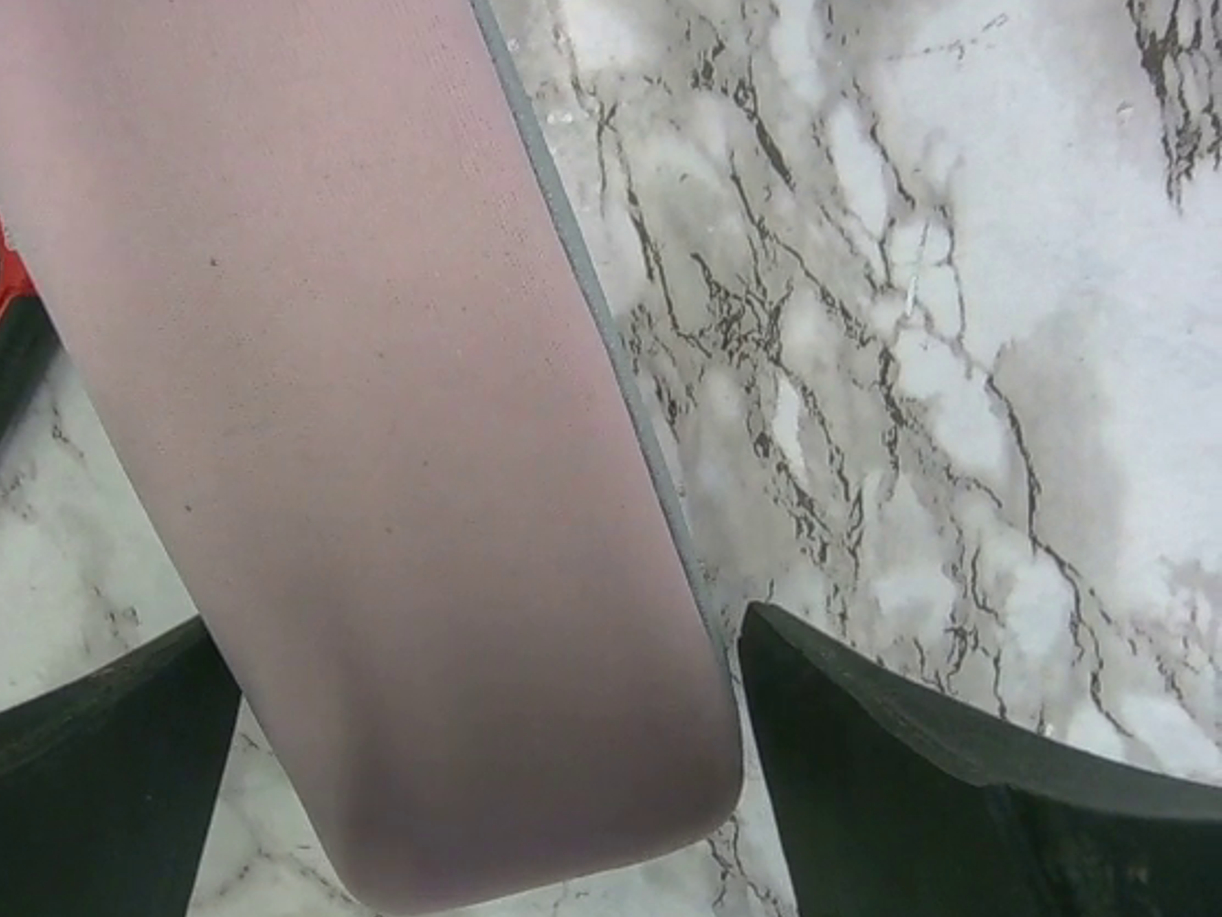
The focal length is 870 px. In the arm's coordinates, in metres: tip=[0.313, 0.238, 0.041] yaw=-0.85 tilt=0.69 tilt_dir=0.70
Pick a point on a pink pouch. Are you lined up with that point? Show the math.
Pink pouch: pixel (321, 293)
Where the gripper would land if lowered straight down: (489, 626)
Error right in the image: about -0.019 m
Error up in the image: about 0.054 m
Image right, in the arm's axes = (cos(yaw), sin(yaw)) = (cos(-0.85), sin(-0.85)) = (0.660, -0.751)
Image up, in the arm's axes = (-sin(yaw), cos(yaw)) = (0.751, 0.660)
Move = error right * image right + error up * image up = -0.019 * (0.660, -0.751) + 0.054 * (0.751, 0.660) = (0.028, 0.050) m
Goal = tip + move = (0.313, 0.238) + (0.028, 0.050) = (0.341, 0.288) m
Length of the move = sqrt(0.028^2 + 0.050^2) = 0.057 m
Lined up (within 0.02 m)? 0.057 >= 0.02, so no
